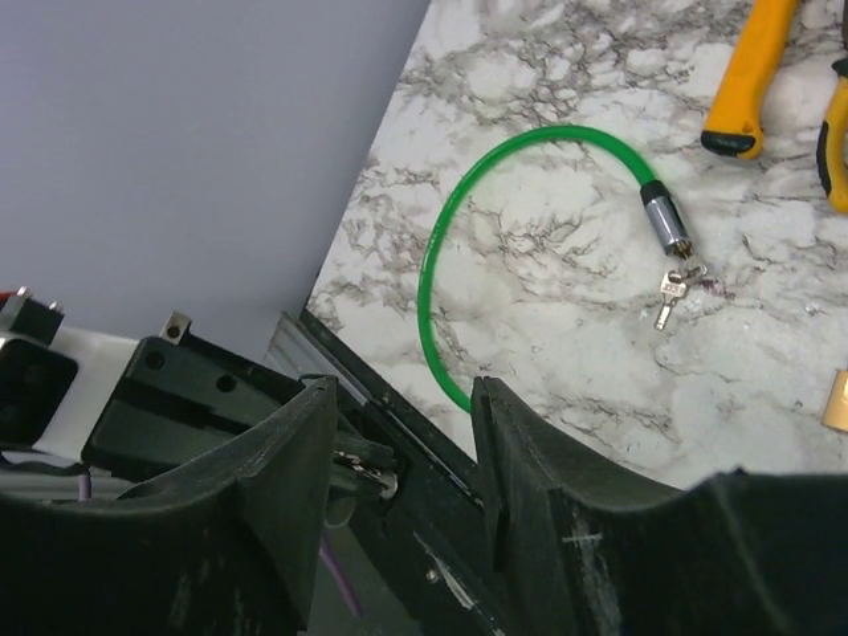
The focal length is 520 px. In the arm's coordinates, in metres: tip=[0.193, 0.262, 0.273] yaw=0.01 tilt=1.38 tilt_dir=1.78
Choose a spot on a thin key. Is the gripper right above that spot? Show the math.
Thin key: at (672, 285)
Spot straight below the gripper: (730, 470)
Offset right in the image ≈ -0.006 m
Offset up in the image ≈ 0.126 m
Image right, in the arm's axes = (cos(yaw), sin(yaw)) = (cos(0.01), sin(0.01)) = (1.000, 0.010)
Image up, in the arm's axes = (-sin(yaw), cos(yaw)) = (-0.010, 1.000)
Move = offset right * image right + offset up * image up = -0.006 * (1.000, 0.010) + 0.126 * (-0.010, 1.000) = (-0.007, 0.126) m
Goal = tip + move = (0.193, 0.262) + (-0.007, 0.126) = (0.186, 0.388) m
Length of the move = sqrt((-0.007)^2 + 0.126^2) = 0.126 m
Lined up (within 0.02 m)? 0.126 >= 0.02, so no
